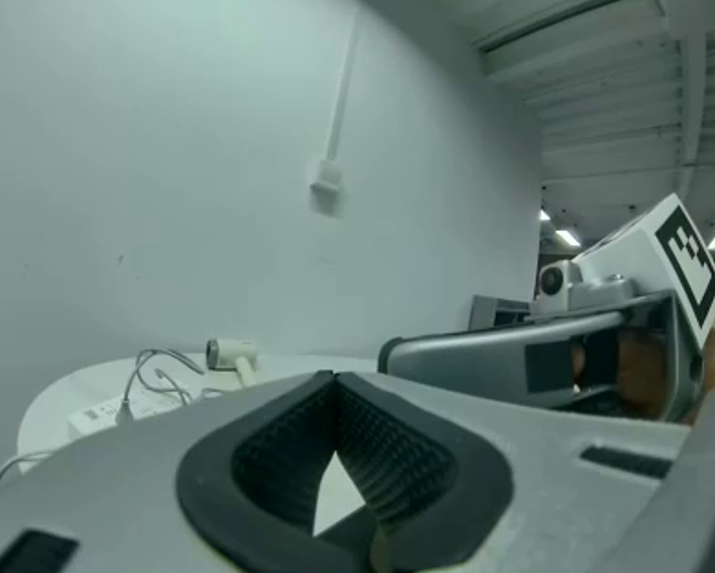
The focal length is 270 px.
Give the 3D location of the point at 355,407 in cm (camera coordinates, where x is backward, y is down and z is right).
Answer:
(-9.8, 4.4, 0.0)

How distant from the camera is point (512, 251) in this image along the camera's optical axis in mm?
1708

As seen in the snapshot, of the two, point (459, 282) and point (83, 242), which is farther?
point (459, 282)

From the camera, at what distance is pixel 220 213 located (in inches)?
25.94

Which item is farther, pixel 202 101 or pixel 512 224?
pixel 512 224

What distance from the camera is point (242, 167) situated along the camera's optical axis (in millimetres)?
669

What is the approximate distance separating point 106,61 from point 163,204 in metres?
0.421

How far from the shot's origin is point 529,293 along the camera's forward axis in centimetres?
198.6

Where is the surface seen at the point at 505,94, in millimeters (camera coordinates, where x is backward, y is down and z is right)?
(-1526, -1293, 1065)

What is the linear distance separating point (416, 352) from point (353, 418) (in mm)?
35

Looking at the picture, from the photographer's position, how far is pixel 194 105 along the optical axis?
556 mm

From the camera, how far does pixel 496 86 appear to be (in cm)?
144.1

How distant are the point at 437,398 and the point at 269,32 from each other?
1.021m

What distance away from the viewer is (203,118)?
0.579 m

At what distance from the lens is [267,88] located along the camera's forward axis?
0.660m

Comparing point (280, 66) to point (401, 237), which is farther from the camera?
point (401, 237)

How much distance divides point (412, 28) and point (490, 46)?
72.1 cm

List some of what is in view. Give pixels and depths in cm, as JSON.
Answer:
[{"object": "strip", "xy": [101, 420], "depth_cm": 27.8}]
